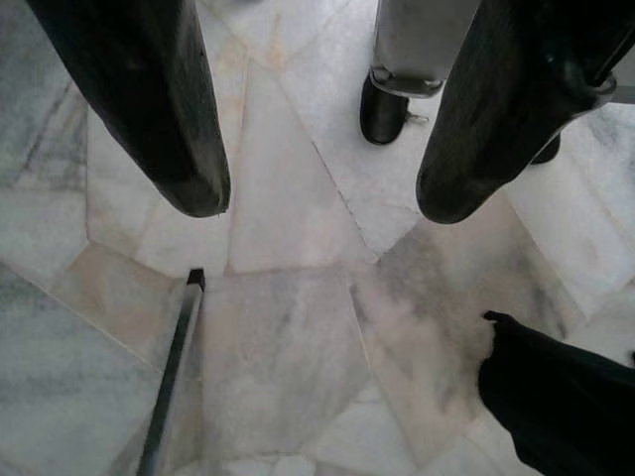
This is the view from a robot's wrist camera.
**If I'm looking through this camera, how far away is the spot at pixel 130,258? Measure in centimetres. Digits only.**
63.8

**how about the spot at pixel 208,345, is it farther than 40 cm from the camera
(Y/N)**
Y

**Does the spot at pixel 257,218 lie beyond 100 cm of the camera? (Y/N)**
N

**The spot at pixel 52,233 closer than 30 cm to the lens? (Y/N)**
N

